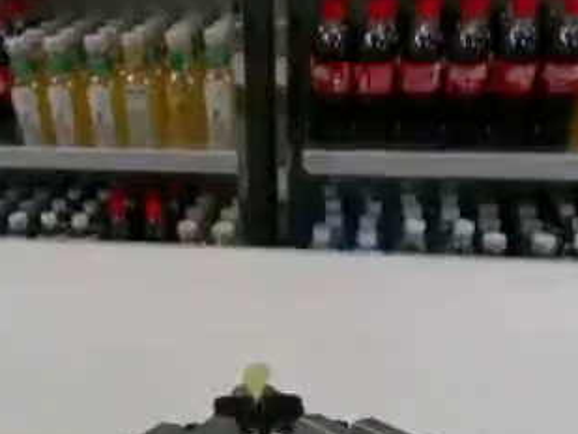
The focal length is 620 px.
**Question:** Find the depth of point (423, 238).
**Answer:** 1102 mm

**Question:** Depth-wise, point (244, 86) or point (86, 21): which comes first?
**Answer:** Point (244, 86)

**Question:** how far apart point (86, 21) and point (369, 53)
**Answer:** 555 mm

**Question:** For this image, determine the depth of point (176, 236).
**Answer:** 1188 mm

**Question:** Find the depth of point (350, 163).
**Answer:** 1046 mm

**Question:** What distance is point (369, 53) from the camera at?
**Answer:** 1022 mm

